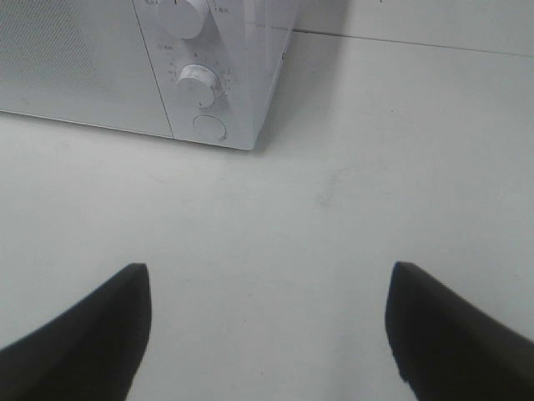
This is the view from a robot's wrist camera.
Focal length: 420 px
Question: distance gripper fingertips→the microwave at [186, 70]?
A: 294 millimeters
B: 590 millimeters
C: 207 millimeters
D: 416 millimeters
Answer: A

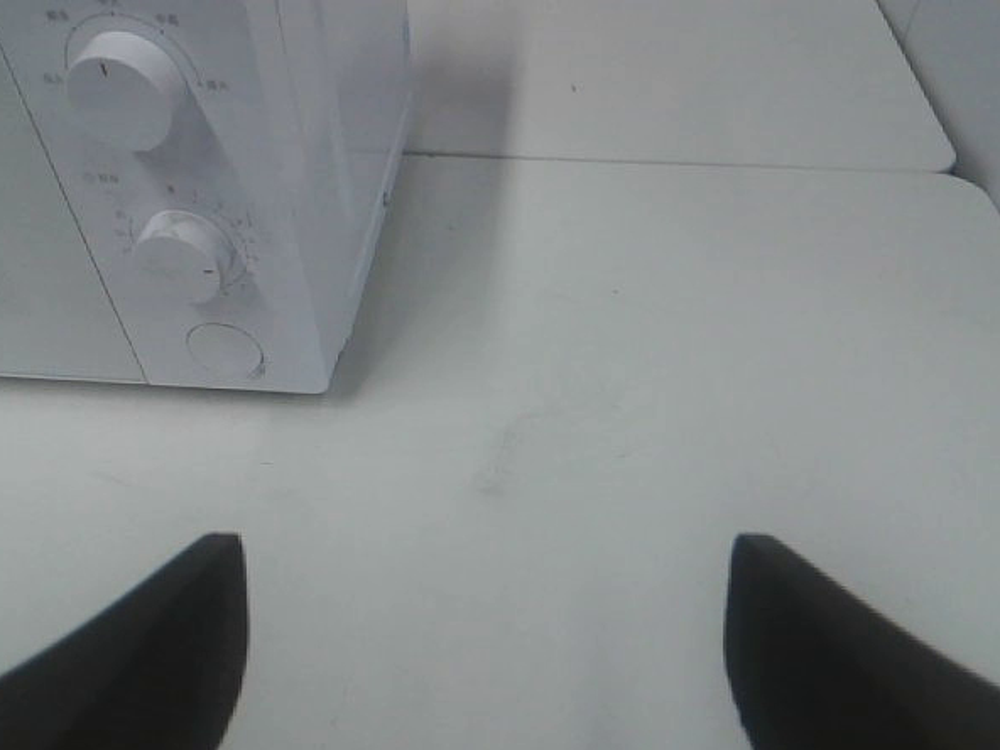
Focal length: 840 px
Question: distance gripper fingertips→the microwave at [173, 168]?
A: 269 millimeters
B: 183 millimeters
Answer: A

